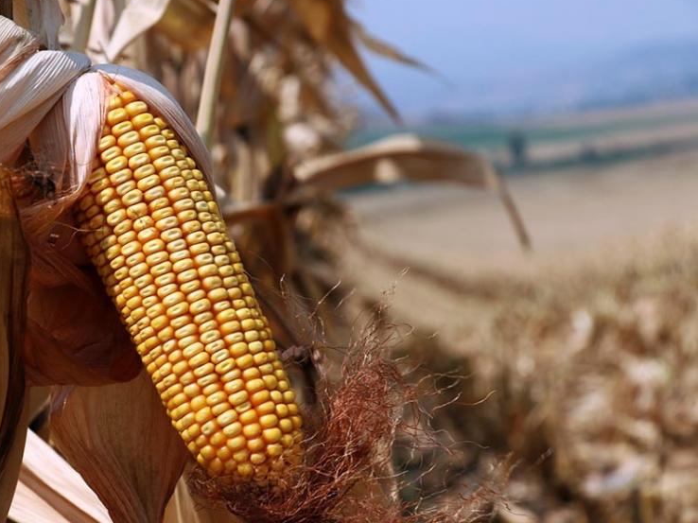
physical length of the corn cob: 180mm.
the corn cob aperture needed: 58mm.
measured depth of the corn cob: 741mm.
